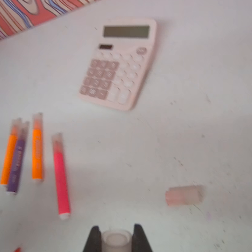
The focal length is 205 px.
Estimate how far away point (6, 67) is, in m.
0.580
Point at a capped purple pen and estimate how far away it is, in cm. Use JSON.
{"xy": [16, 162], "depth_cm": 38.0}
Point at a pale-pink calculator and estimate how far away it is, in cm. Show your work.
Position in the image: (120, 65)
Edge pixels: (105, 106), (135, 19)
Size in the image = sqrt((135 - 105)**2 + (106 - 19)**2) = 92 px
True size ~ 14.8 cm
Distance from the camera = focal length * true size / size in the image = 205 * 14.8 / 92 = 33.0 cm
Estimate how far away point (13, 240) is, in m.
0.322
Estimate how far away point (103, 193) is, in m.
0.286
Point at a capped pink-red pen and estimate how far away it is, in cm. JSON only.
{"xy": [62, 182], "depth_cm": 31.4}
